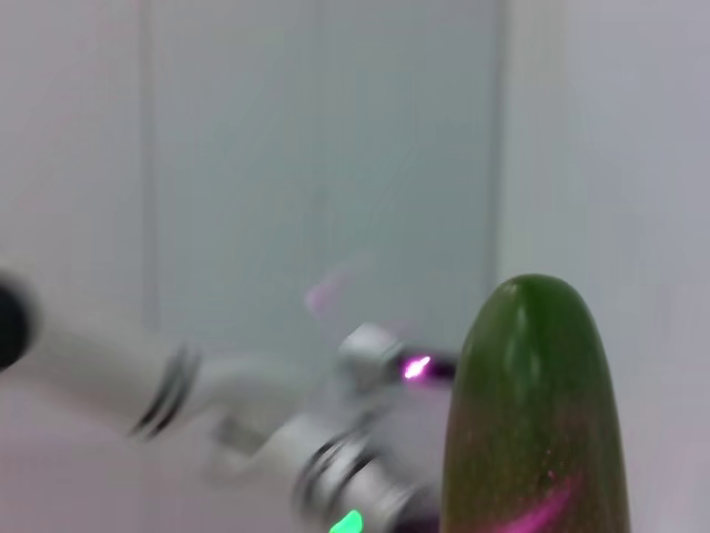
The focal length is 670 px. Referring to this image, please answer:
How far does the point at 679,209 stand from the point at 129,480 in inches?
32.09

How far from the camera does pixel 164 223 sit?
944 mm

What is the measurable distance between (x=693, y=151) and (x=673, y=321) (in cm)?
16.4

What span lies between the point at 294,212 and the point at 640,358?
0.504 meters

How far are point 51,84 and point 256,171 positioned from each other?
0.943 feet

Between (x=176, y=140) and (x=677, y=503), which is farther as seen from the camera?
(x=176, y=140)

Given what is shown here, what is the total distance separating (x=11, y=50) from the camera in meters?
0.885

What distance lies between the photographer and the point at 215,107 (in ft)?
3.077

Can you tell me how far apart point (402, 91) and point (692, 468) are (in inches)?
24.35

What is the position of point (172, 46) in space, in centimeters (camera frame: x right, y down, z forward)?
(-25.8, -30.4, 91.8)

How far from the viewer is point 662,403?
0.680m

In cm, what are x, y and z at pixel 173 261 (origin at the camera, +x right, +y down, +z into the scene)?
(-26.7, -1.2, 95.2)

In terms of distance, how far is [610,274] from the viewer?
2.494ft

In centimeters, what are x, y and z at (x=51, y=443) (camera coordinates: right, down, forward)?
(-44.5, 24.9, 97.0)

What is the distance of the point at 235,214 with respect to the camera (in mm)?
960

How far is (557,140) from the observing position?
2.860 ft

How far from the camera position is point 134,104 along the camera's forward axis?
36.18 inches

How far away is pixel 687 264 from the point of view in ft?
2.124

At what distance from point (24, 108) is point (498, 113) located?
661mm

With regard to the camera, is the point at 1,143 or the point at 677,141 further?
the point at 1,143
